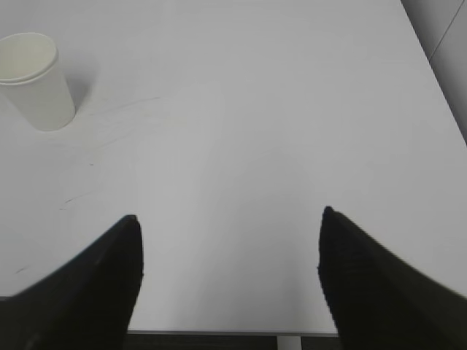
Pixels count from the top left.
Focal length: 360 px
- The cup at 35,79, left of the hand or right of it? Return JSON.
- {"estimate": "left"}
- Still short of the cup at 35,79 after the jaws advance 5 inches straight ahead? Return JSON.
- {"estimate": true}
